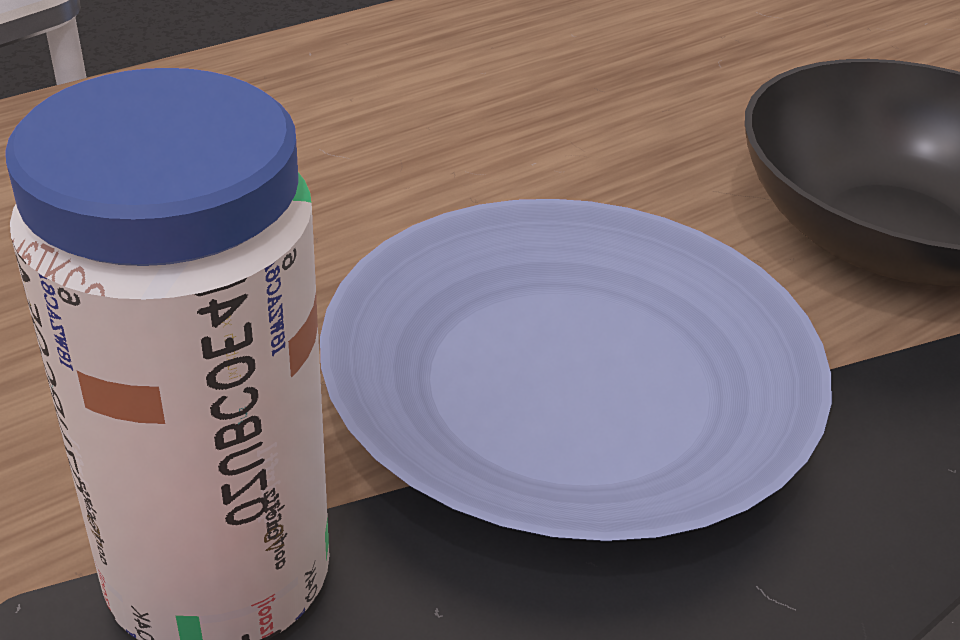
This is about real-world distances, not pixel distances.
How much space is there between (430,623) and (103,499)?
104 millimetres

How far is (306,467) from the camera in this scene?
29.6 cm

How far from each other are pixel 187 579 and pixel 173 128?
0.12 m

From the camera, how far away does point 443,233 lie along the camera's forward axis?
44.9 centimetres

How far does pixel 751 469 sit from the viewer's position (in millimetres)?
364

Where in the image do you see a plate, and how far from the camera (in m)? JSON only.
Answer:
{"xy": [575, 369], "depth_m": 0.416}

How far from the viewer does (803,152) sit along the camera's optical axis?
523 millimetres

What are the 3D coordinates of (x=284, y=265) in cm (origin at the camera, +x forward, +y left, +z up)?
(25.1, 4.3, 1.2)

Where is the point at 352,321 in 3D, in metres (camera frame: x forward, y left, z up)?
(0.406, 0.045, -0.001)

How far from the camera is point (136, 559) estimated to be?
0.957 feet

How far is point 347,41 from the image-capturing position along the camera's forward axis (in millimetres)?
614

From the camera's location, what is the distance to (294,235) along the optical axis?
25.3 centimetres

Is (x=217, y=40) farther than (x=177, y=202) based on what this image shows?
Yes

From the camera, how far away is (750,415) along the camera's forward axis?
393 millimetres

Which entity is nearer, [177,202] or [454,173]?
[177,202]

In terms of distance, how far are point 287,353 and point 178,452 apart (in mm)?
34

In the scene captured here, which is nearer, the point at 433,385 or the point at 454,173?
the point at 433,385
